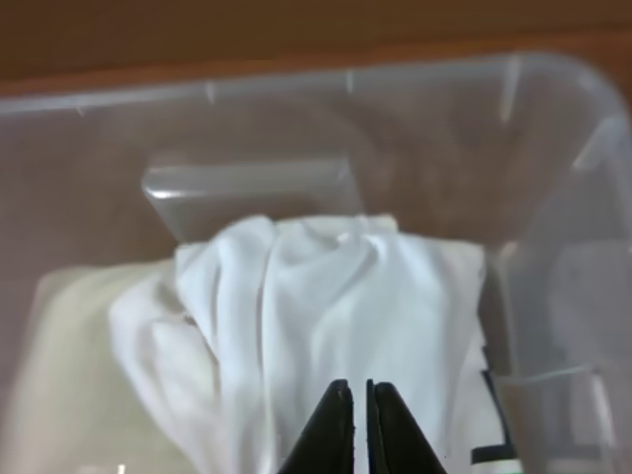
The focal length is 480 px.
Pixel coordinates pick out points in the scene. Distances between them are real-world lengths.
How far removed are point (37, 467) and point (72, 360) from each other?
0.039 metres

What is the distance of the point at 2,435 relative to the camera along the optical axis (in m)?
0.202

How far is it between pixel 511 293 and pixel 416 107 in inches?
5.17

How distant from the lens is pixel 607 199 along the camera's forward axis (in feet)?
0.451

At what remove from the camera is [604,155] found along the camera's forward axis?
142 mm

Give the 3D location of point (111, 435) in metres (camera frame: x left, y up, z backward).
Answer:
(0.075, -0.074, -0.187)

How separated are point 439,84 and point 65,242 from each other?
0.210 meters

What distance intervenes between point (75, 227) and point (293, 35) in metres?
0.201

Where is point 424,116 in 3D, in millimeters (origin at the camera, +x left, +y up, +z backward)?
(-43, 47, -180)

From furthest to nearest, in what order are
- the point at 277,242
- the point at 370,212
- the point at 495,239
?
1. the point at 495,239
2. the point at 370,212
3. the point at 277,242

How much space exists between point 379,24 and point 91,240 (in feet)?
0.772

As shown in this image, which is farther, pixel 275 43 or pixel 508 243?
pixel 275 43

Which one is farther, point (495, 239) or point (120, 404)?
point (495, 239)

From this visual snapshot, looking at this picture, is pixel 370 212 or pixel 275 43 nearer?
pixel 370 212

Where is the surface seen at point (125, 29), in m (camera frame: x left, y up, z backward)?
(0.136, 0.149, -0.353)

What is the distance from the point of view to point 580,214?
160 millimetres

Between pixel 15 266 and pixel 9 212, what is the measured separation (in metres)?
0.027

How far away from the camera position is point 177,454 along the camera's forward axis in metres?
0.179

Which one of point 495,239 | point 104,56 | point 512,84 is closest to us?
point 512,84

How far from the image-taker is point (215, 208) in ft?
0.724

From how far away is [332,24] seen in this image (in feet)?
1.107

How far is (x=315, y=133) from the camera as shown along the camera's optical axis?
190 millimetres

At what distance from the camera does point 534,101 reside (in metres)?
0.165
